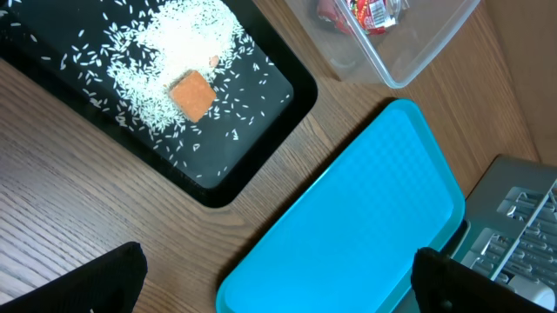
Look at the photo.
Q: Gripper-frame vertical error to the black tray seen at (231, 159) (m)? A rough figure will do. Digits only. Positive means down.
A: 0.08
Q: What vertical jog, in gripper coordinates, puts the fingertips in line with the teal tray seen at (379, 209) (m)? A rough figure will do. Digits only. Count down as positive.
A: 0.20
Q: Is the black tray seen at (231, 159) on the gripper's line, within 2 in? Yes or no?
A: no
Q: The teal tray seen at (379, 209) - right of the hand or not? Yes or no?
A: yes
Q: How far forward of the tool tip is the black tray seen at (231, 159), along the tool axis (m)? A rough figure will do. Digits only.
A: 0.23
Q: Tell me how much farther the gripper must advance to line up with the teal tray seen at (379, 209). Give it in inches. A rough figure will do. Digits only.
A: 12
